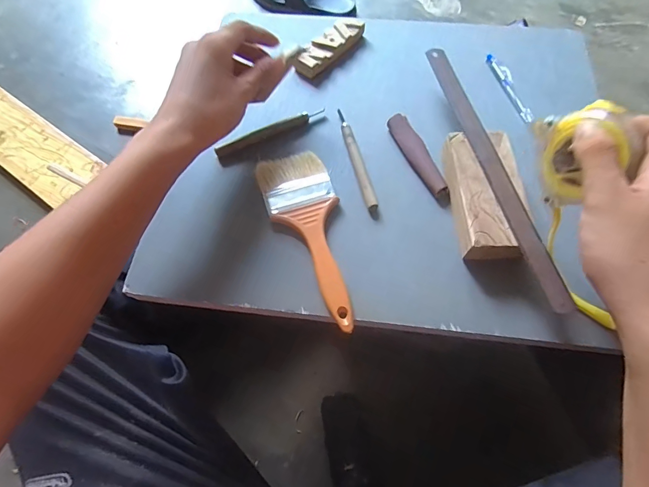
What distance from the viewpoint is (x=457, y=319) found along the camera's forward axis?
331mm

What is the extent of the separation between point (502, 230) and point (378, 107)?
208 mm

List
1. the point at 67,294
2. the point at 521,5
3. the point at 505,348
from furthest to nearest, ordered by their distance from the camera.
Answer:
the point at 521,5, the point at 505,348, the point at 67,294

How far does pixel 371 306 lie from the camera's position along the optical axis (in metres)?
0.339

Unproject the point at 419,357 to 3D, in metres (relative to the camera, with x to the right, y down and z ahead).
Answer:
(0.135, 0.160, 0.547)

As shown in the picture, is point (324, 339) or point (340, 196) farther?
point (324, 339)

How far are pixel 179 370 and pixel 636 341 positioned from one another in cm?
42.2

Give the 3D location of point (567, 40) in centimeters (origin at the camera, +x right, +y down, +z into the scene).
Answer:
(31.0, -25.9, 49.5)

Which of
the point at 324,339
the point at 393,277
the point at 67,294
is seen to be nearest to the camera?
the point at 67,294

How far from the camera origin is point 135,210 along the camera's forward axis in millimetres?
291

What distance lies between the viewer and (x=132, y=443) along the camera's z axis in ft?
1.266

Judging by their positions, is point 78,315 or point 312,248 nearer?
point 78,315

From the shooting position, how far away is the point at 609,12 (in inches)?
36.15

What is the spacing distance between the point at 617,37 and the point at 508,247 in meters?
0.866

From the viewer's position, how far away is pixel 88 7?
97.5 centimetres

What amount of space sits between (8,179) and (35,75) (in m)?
0.272

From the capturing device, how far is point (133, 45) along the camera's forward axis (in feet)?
3.017

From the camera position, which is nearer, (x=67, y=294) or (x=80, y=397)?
(x=67, y=294)

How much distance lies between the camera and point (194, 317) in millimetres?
505

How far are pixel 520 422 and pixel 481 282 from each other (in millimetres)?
239

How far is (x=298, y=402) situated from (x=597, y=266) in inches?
16.45

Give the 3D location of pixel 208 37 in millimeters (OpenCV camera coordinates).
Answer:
(-98, -175, 329)

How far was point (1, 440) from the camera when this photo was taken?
0.238 metres
